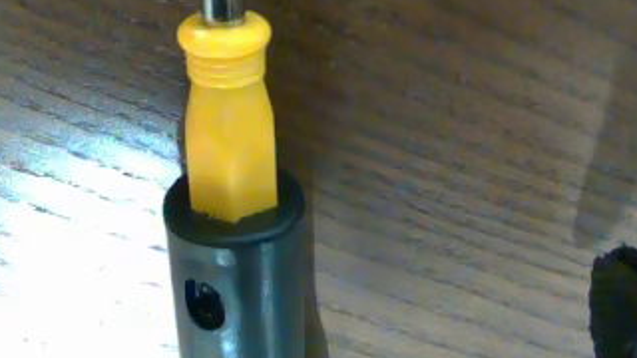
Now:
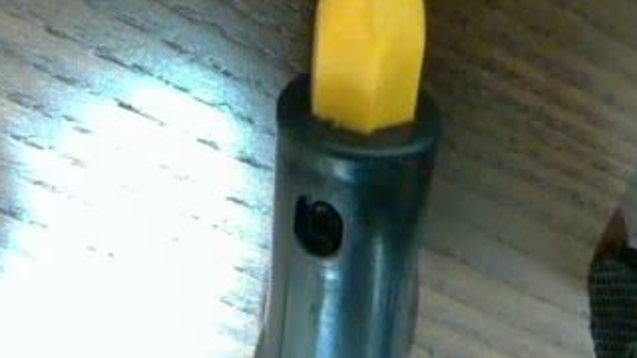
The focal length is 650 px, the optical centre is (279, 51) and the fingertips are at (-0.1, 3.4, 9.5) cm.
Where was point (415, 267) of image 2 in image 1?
[305, 319]
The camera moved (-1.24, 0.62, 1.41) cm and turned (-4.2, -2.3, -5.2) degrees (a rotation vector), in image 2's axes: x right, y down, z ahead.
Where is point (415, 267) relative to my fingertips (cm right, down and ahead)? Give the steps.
Same point in image 1: (305, 319)
Lens distortion: small
Corrected for the turn = (305, 319) rotated by (4.2, 2.3, 5.2) degrees = (308, 268)
Parallax in x = 308 − 415 = -107 px
Pixels from centre = 308 − 279 = 29 px
Depth = (focal length × move right − pixels from centre × move ahead) / parallax = (650 × (-1.24) − 29 × 1.41) / (-107) = (-806 − 40.89) / (-107) = -846.89 / (-107) = 7.9 cm
Right of the camera = (x − centre x) × depth / focal length = (415 − 279) × 7.9 / 650 = 1.7 cm
Down from the camera = (y − centre y) × depth / focal length = (267 − 51) × 7.9 / 650 = 2.6 cm
Offset = (right, down, depth) − fingertips = (1.7, 2.6, 7.9) − (-0.1, 3.4, 9.5) = (1.8, -0.8, -1.6) cm
Between the fingers? maybe
